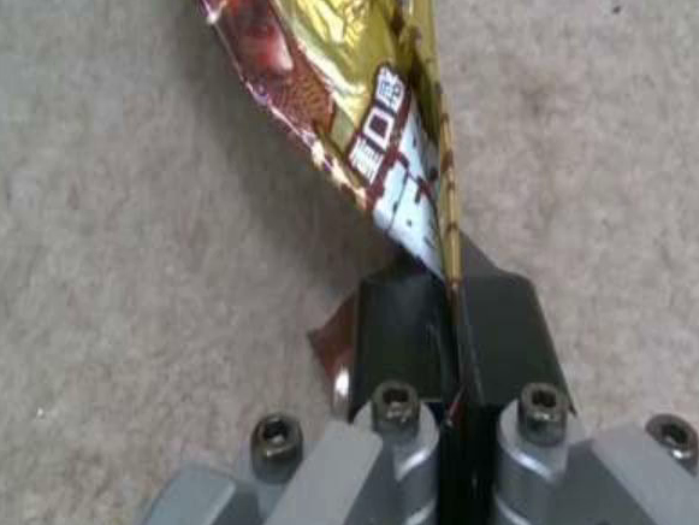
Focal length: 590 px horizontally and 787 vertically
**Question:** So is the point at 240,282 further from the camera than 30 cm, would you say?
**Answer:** No

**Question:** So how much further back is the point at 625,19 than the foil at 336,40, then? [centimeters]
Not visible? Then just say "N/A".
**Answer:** About 3.2 cm

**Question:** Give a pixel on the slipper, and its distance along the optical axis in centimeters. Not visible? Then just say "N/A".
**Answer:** N/A

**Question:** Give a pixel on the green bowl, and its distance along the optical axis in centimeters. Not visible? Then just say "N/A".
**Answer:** N/A

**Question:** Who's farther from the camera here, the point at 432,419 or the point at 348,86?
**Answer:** The point at 348,86

